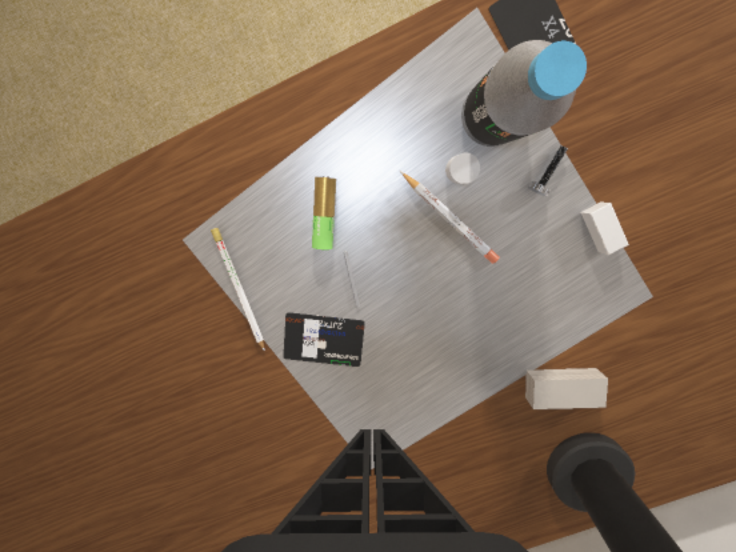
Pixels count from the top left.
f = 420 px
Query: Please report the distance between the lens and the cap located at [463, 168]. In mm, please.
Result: Close to 390mm.
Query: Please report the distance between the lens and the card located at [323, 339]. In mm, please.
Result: Close to 460mm.
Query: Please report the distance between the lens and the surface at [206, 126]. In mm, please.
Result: Close to 420mm.
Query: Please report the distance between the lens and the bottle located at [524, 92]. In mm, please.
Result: Close to 275mm.
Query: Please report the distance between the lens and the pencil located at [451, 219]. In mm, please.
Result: Close to 419mm.
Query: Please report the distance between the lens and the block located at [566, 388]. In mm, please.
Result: Close to 435mm.
